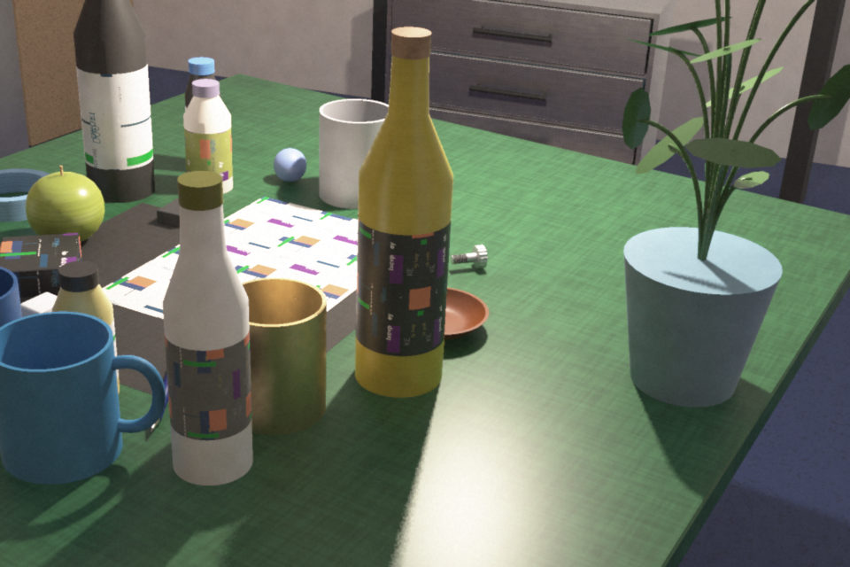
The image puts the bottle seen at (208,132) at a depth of 1.32 metres.
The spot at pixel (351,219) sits 1.31 metres from the camera.
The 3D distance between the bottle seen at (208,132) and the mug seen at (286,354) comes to 0.50 metres.
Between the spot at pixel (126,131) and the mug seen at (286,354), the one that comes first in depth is the mug seen at (286,354).
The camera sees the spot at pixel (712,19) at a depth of 0.92 metres.
